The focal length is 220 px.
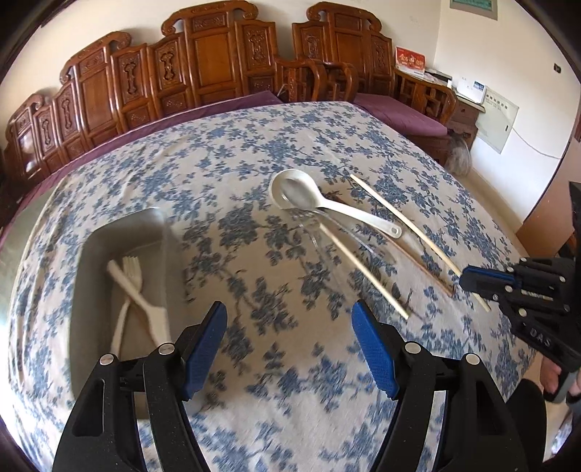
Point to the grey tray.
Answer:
(120, 232)

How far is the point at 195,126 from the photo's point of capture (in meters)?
0.49

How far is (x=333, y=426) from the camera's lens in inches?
5.38

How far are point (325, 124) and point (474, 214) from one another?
379 mm

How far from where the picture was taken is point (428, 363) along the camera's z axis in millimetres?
63

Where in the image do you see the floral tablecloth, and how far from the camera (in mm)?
(254, 174), 332 mm

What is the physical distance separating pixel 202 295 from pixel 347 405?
0.563 ft

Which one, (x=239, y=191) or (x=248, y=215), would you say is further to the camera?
(x=239, y=191)

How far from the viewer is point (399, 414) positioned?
0.04 m

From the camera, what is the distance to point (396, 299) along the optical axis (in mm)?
208

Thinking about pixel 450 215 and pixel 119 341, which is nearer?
pixel 119 341

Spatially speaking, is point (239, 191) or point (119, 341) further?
point (239, 191)

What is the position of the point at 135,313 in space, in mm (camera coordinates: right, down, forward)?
(-166, 71, 190)

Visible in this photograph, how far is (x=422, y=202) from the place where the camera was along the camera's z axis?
304mm

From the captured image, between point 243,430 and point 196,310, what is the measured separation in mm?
123

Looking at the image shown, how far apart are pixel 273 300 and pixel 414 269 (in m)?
0.16

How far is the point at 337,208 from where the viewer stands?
0.856 feet

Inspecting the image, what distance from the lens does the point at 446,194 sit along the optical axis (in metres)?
0.32

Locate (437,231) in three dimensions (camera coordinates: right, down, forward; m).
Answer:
(0.207, -0.022, 0.265)
